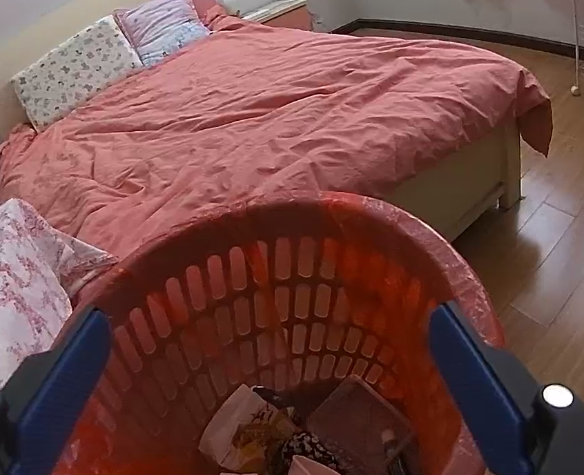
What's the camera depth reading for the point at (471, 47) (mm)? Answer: Around 1007 mm
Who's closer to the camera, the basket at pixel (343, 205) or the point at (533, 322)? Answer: The basket at pixel (343, 205)
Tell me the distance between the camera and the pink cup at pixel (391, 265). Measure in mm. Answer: No pink cup in this image
